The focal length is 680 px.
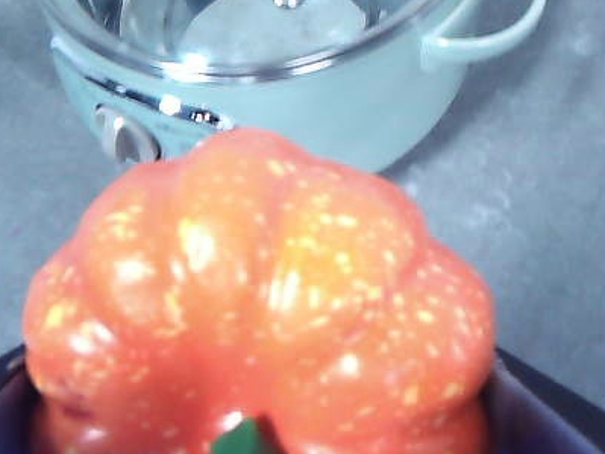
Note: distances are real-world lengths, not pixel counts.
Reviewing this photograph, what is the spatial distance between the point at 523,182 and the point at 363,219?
1.131 ft

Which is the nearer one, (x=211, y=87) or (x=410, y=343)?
(x=410, y=343)

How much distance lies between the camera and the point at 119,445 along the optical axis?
3.98 inches

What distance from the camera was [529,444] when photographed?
0.11 m

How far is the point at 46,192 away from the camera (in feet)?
1.44

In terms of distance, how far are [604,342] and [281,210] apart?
328mm

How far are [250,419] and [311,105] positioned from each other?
0.749ft

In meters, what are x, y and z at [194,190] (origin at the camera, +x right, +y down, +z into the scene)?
(-0.016, -0.005, 0.098)

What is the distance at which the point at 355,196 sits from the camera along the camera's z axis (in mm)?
103

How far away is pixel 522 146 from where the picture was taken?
43.0 cm

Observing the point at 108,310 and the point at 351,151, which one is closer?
the point at 108,310

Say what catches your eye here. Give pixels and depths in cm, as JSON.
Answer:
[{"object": "orange pumpkin", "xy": [255, 346], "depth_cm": 9.5}]

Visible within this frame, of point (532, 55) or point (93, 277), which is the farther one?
point (532, 55)

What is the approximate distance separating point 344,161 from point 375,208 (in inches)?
10.40

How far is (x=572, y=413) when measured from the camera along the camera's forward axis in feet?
0.34

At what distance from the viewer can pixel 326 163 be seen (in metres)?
0.11

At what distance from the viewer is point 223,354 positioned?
9.6 centimetres

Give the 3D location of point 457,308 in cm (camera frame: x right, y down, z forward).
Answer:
(2.2, 1.2, 10.0)
